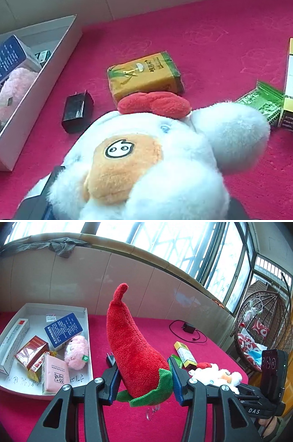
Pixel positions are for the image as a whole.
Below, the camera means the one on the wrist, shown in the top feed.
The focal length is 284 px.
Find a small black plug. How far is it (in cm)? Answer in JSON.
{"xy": [78, 111], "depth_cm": 30.0}
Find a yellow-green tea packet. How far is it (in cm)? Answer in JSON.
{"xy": [145, 74], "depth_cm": 30.0}
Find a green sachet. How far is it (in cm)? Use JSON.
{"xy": [260, 102], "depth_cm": 24.2}
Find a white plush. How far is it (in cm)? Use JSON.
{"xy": [143, 200], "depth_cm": 6.7}
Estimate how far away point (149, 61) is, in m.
0.32
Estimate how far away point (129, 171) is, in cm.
7.8
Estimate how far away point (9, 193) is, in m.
0.26
